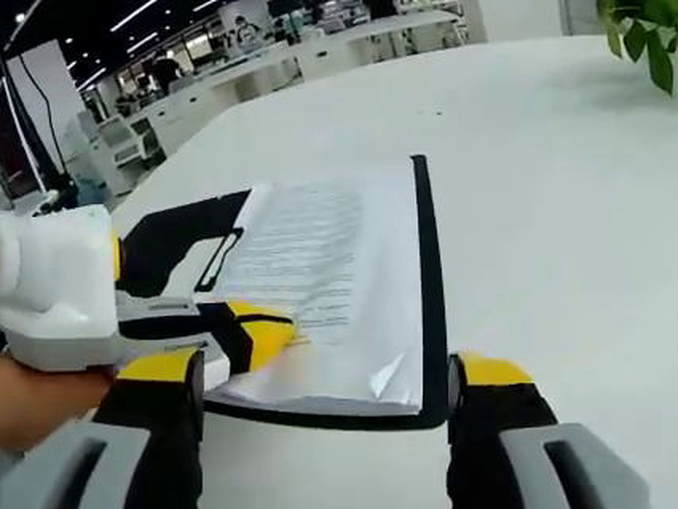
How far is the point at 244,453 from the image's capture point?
0.596ft

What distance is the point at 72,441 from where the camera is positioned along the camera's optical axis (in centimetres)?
6.8

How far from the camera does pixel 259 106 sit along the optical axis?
942 millimetres

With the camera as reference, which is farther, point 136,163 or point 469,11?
point 136,163

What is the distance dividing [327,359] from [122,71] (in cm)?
637.4

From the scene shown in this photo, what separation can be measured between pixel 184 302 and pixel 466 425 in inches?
7.36

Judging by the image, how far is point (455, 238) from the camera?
0.27 meters

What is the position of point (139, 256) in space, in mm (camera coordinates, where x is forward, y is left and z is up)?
(426, 286, -9)

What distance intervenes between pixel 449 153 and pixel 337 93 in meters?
0.50

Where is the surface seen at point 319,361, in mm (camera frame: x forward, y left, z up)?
(208, 11, -69)

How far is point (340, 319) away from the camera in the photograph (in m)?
0.23

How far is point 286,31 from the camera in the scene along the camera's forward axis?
4.87m

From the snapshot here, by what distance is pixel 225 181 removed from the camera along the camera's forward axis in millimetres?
533

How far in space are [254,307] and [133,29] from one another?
6299 mm

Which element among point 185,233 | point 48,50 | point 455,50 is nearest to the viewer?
point 185,233

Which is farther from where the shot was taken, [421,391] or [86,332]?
[421,391]

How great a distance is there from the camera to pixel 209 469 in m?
0.17

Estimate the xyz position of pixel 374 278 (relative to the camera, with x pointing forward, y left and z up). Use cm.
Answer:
(25.4, -2.7, -1.8)

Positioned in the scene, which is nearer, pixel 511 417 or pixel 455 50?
pixel 511 417

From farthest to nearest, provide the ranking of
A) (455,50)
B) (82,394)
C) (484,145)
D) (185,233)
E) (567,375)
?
(455,50)
(185,233)
(484,145)
(567,375)
(82,394)

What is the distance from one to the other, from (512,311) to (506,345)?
2.6cm

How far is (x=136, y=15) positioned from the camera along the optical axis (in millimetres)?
3745

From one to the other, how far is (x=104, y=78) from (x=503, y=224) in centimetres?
643.4
